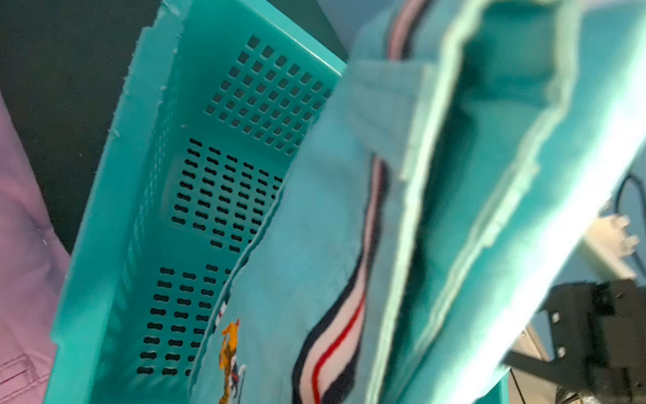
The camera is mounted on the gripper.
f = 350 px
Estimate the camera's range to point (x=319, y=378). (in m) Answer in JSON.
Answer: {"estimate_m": 0.083}
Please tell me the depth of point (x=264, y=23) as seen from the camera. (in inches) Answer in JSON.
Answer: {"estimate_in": 9.1}
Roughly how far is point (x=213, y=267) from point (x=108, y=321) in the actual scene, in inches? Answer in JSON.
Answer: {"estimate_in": 4.6}
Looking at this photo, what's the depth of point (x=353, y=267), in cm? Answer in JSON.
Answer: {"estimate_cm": 7.8}
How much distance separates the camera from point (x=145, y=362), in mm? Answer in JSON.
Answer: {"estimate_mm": 236}
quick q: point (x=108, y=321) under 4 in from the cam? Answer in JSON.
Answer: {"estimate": false}
